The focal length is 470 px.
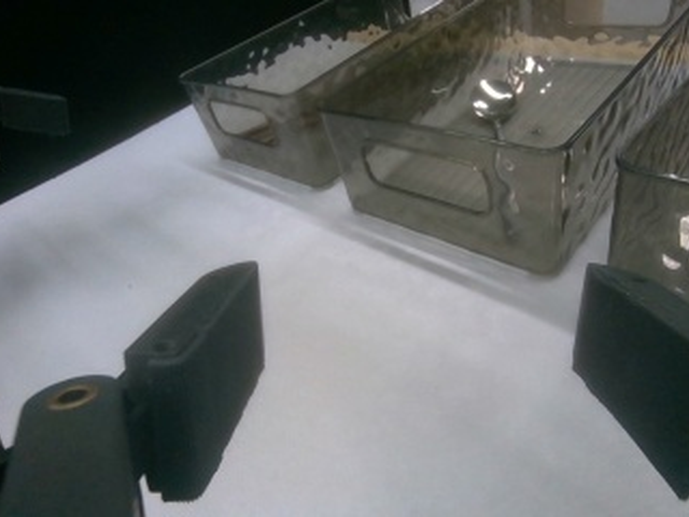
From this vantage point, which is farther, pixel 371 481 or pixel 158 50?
pixel 158 50

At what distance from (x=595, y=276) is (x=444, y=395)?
131 mm

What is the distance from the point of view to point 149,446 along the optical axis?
6.8 cm

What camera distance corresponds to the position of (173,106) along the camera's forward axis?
65.1 centimetres

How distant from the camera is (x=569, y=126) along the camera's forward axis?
1.085 ft

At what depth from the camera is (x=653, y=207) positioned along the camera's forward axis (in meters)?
0.169

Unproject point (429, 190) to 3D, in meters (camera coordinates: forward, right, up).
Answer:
(0.319, 0.059, 0.047)

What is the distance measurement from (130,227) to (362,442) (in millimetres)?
283

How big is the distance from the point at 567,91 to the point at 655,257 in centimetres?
23.6

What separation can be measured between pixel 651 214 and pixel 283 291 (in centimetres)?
19.5

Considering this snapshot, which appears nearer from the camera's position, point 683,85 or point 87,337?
point 683,85

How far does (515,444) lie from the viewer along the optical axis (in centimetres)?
18.0

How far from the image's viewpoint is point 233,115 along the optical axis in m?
0.374

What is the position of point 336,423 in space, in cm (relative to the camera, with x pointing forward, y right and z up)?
(20.9, -0.3, -7.4)

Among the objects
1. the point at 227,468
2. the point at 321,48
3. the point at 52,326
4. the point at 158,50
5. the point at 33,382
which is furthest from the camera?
the point at 158,50

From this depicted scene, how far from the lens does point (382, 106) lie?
0.319m

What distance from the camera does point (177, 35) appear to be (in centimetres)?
62.2

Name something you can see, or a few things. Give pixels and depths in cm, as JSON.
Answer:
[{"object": "spoon", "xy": [491, 98], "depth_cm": 35.4}]
